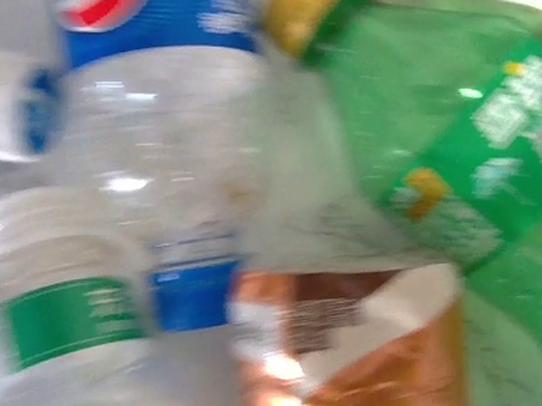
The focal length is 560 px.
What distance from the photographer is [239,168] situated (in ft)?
0.530

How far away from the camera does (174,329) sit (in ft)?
0.502

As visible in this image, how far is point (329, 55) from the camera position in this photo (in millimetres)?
160

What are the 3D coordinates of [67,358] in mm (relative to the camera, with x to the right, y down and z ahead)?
(-53, 40, 140)

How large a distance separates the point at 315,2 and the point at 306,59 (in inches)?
0.63

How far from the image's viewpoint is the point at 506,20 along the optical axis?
0.145 m

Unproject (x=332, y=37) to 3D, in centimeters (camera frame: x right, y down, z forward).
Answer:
(1.7, -4.5, 15.8)

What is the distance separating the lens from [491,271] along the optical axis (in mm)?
136

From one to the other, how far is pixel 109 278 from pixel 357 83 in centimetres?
8.6

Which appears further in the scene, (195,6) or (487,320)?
(487,320)

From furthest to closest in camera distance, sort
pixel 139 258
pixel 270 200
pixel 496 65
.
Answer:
pixel 270 200, pixel 139 258, pixel 496 65

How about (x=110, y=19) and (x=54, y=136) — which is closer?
(x=110, y=19)

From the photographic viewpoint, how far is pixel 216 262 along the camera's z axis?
15.4cm

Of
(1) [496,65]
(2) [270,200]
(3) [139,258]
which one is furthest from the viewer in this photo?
(2) [270,200]

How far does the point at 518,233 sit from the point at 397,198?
31 mm

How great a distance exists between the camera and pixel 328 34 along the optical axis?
0.517 feet

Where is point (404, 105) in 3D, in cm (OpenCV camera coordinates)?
(3.4, -2.5, 14.4)

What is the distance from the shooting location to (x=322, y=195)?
180 millimetres

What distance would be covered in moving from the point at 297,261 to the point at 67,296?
7.2 centimetres

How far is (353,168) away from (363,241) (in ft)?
0.114

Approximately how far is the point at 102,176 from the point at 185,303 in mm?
42

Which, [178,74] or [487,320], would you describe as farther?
[487,320]

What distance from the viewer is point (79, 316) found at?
5.62 inches
